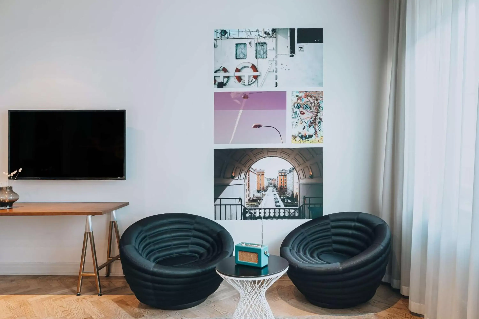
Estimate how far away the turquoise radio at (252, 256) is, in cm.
236.9
